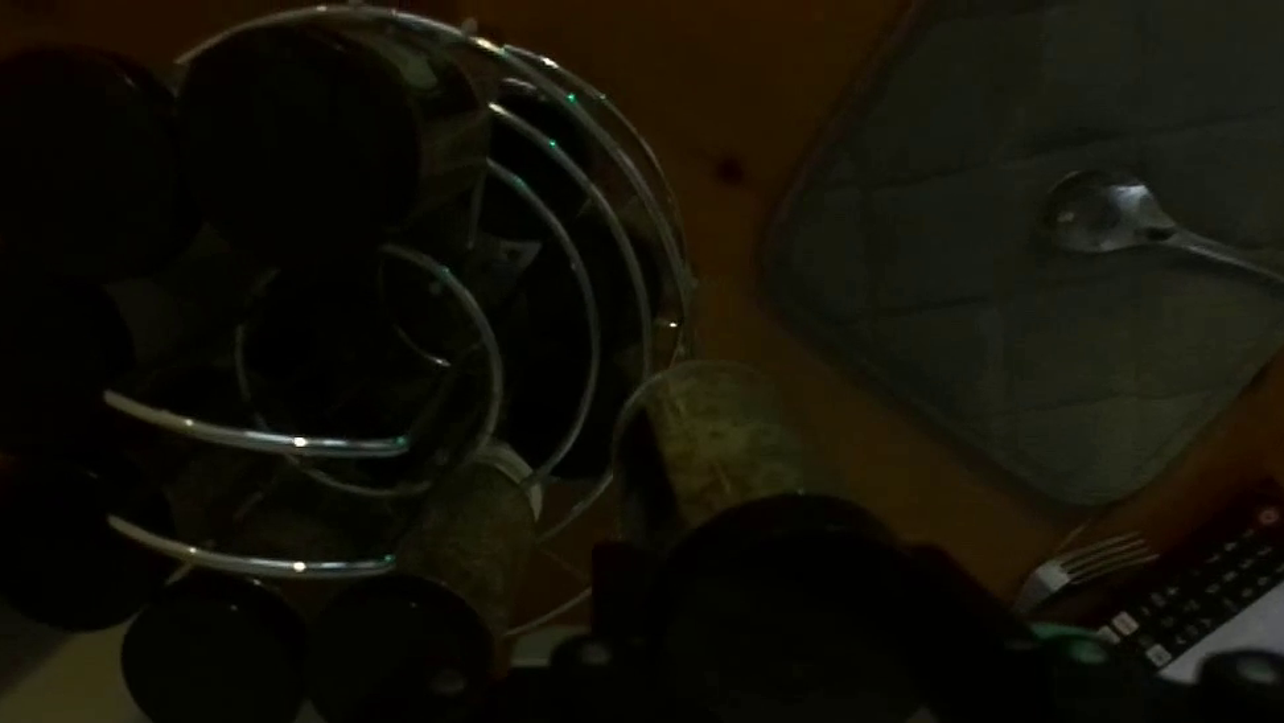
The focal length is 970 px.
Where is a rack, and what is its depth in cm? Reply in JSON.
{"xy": [580, 251], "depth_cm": 28.2}
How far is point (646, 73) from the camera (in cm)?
38.9
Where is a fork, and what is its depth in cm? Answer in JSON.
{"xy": [1089, 565], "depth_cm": 45.2}
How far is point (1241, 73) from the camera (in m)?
0.364
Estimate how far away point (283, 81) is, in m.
0.184
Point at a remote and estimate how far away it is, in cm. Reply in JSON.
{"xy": [1212, 575], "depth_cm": 43.2}
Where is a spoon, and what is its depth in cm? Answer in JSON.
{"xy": [1107, 217], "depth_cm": 37.2}
